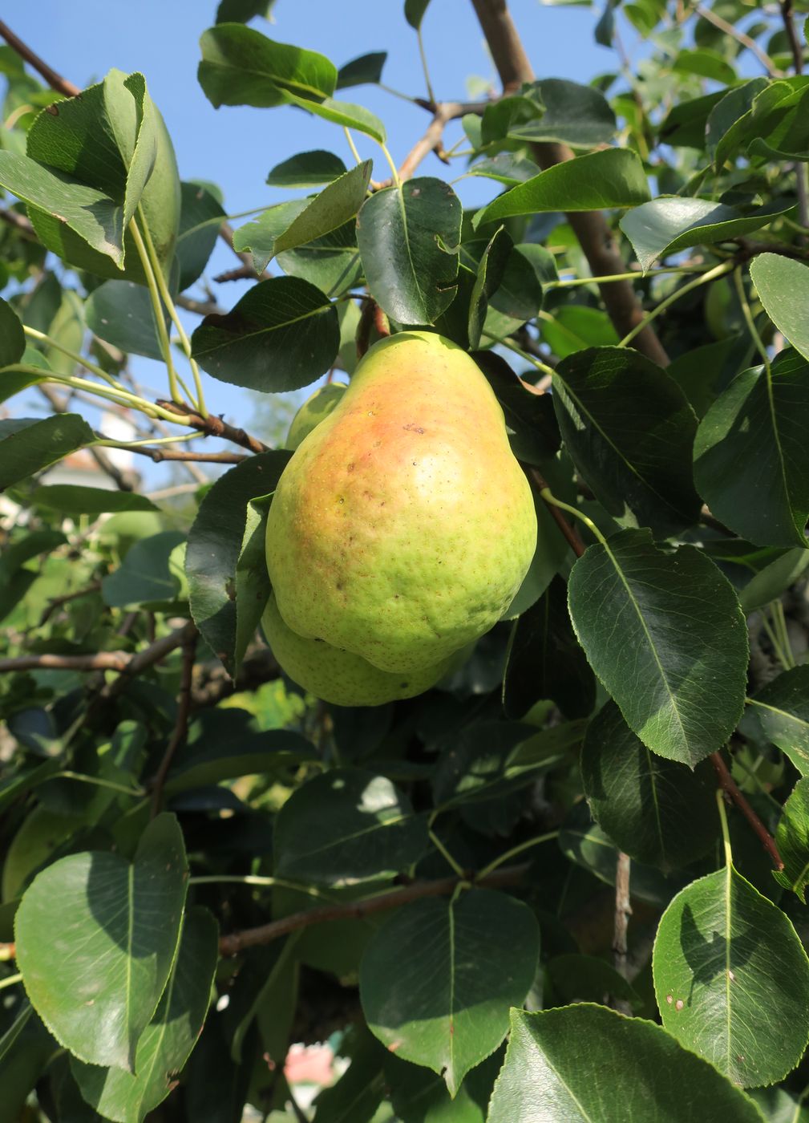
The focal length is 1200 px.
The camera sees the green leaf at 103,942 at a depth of 37.1 cm.
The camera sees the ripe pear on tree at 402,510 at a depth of 31.0 cm.
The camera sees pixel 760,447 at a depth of 35.4 cm.
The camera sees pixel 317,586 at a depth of 31.7 cm.
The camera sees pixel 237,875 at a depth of 54.7 cm.
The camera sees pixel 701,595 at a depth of 33.1 cm.
